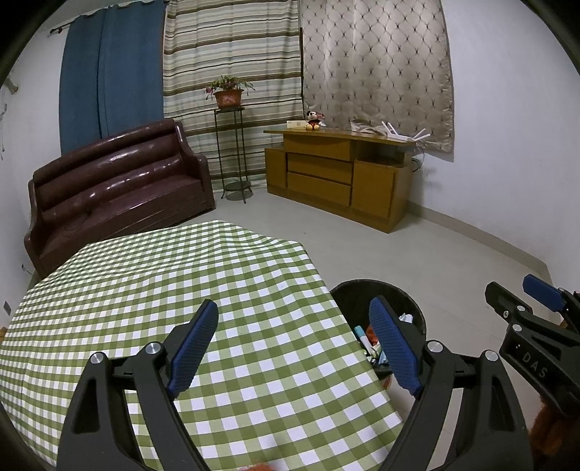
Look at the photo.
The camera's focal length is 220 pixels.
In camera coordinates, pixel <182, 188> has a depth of 166.8 cm.
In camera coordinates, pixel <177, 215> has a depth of 171.7 cm.
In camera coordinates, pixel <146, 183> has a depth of 170.3 cm.
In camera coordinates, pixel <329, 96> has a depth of 180.8 cm.
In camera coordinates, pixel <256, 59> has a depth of 172.7 cm.
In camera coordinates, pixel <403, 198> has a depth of 156.8 cm.
